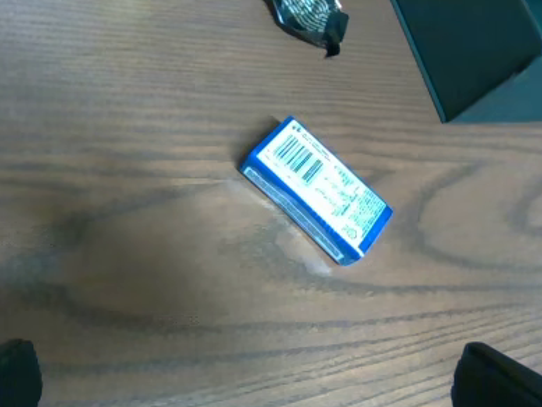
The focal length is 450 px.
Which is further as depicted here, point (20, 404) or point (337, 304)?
point (337, 304)

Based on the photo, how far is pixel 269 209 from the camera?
24.1 cm

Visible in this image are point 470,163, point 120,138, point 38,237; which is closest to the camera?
point 38,237

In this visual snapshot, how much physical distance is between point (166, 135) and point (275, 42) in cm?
10.5

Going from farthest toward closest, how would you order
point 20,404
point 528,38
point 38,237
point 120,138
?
point 528,38
point 120,138
point 38,237
point 20,404

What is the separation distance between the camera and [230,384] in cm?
19.9

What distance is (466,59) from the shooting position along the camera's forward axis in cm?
30.8

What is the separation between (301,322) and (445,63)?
0.213 m

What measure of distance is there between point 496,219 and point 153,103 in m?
0.232

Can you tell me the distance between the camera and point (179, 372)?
0.192m

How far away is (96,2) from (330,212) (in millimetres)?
174

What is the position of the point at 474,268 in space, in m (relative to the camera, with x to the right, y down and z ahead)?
(0.124, 0.040, 0.284)

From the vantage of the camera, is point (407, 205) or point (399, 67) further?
point (399, 67)

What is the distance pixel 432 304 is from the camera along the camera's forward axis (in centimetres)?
26.0

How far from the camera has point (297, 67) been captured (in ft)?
0.948

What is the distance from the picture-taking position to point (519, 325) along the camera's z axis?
0.921 feet

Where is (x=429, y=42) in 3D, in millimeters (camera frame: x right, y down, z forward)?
(113, -115, 331)

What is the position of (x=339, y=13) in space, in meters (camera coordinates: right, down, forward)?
(0.043, -0.121, 0.290)

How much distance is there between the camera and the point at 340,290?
240mm

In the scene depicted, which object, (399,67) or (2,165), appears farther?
(399,67)

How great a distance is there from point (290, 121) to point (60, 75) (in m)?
0.119

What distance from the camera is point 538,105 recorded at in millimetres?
337

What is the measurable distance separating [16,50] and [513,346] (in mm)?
318
